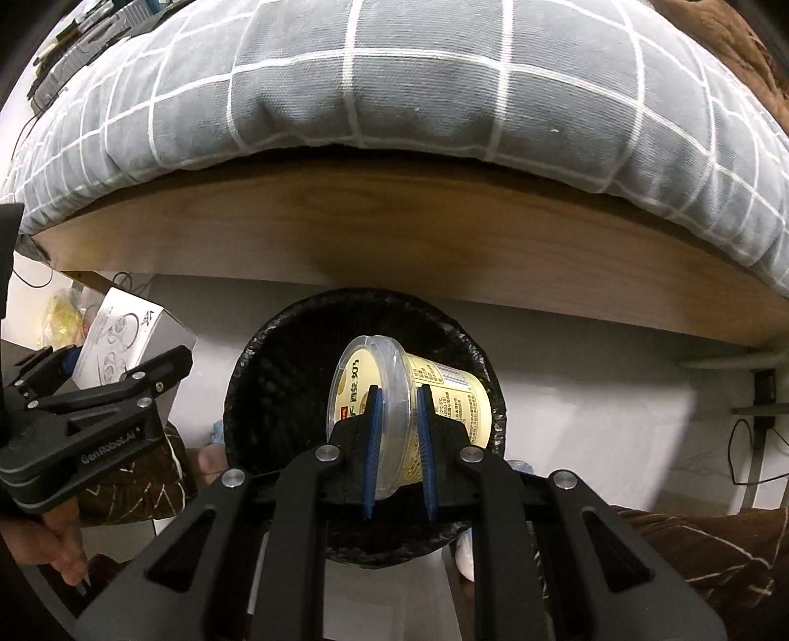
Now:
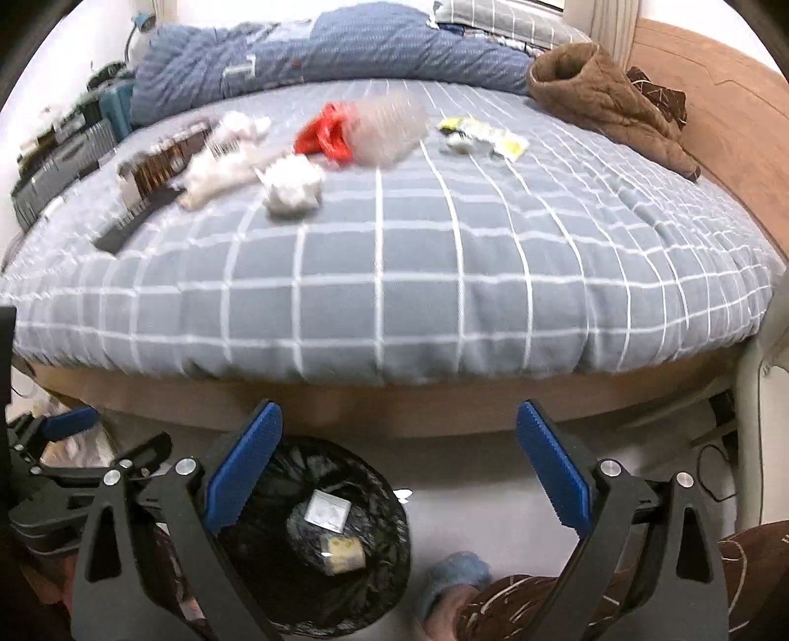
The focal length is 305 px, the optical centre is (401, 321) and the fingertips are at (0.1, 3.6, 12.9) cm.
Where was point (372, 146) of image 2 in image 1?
out of view
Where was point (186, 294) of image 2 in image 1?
[270, 5]
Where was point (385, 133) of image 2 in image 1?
out of view
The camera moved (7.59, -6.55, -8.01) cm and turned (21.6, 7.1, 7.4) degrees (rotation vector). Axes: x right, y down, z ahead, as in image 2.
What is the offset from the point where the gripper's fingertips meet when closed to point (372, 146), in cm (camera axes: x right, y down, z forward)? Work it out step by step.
In image 1: out of view, so can't triangulate
Depth ≈ 24.0 cm
Right of the camera ≈ -2.6 cm
Down from the camera ≈ -15.7 cm
From the fingertips = (right, down, depth) − fingertips = (-2.6, -15.7, 24.0) − (0.1, 3.6, 12.9) = (-2.7, -19.3, 11.1) cm
Between the fingers? no
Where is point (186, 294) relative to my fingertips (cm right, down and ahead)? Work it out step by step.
In image 1: (270, 5)
Lens distortion: too large to triangulate
Depth ≈ 17.3 cm
Right of the camera ≈ -15.0 cm
Down from the camera ≈ -1.9 cm
From the fingertips = (right, down, depth) − fingertips = (-15.0, -1.9, 17.3) − (0.1, 3.6, 12.9) = (-15.1, -5.5, 4.4) cm
Between the fingers? no
